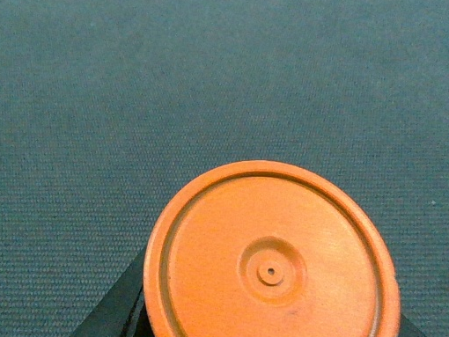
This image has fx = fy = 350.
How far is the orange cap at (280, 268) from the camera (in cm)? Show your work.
Physical size ≈ 4.8 cm
Edges: (144, 268), (393, 268)
Apparent size = 393 - 144 = 249 px
Depth = focal length × physical size / apparent size = 350 × 4.8 / 249 = 6.7 cm
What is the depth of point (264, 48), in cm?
26.5
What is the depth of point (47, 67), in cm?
25.4
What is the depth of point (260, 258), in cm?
6.9
